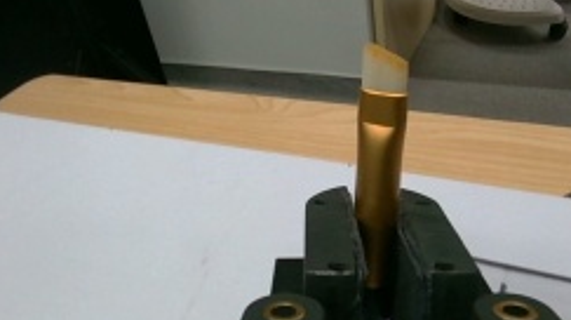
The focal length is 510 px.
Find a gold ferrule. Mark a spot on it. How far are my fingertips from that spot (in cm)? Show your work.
Where the fingertips would meet: pixel (363, 229), depth ≈ 11.2 cm
Gold ferrule: pixel (381, 107), depth ≈ 9.2 cm
Ahead = object depth - fingertip depth = 9.2 - 11.2 = -2.0 cm
Right of the fingertips ≈ 0.2 cm
Down from the fingertips ≈ -2.3 cm
Distance = sqrt(ahead^2 + right^2 + down^2) = sqrt((-2.0)^2 + 0.2^2 + (-2.3)^2) = 3.1 cm
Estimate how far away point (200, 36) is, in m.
1.578
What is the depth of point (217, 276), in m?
0.266
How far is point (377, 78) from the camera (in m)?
0.091
